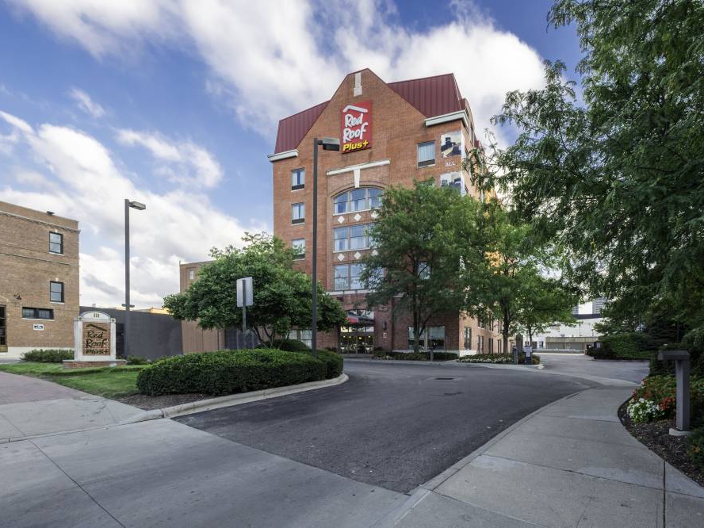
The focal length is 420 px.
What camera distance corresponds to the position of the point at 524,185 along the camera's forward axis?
290 inches

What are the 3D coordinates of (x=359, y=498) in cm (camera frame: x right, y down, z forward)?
(8, 252, 447)

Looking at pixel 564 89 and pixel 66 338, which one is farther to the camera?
pixel 66 338

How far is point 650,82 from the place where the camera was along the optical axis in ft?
20.8

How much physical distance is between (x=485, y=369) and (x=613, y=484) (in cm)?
1737

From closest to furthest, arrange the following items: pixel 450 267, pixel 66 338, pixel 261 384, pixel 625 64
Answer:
pixel 625 64 < pixel 261 384 < pixel 450 267 < pixel 66 338

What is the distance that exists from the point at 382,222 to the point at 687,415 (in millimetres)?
25182

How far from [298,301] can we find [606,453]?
13.0 m

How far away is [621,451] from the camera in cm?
591

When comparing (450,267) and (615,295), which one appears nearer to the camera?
(615,295)

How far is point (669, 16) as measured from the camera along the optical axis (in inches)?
218

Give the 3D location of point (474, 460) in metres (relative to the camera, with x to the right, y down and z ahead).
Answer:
(1.63, 2.62, 5.57)

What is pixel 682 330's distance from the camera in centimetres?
3334

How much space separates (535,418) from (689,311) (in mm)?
8141

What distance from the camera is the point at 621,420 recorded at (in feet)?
25.9

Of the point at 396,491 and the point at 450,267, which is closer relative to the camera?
the point at 396,491

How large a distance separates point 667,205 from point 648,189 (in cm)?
43

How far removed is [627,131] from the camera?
5.77 metres

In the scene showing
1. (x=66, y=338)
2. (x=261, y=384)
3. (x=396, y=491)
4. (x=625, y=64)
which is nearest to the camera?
(x=396, y=491)

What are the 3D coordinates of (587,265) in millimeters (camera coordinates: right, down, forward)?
(4670, 38, 8282)

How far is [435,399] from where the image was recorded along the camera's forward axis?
1049 centimetres

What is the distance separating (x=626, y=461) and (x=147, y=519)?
578 cm

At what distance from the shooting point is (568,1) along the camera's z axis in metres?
6.51
